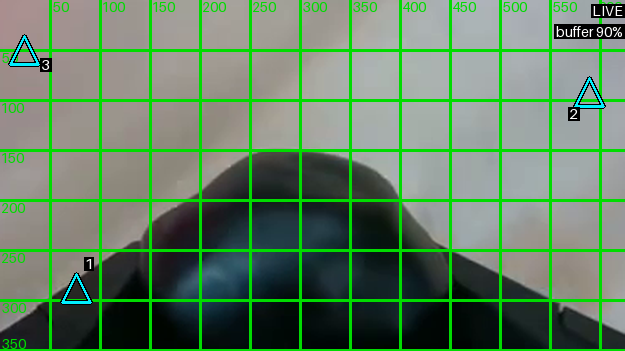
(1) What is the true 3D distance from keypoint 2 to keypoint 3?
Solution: About 8.4in.
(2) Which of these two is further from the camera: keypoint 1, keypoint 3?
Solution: Keypoint 3.
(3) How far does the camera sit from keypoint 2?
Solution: About 8.4in.
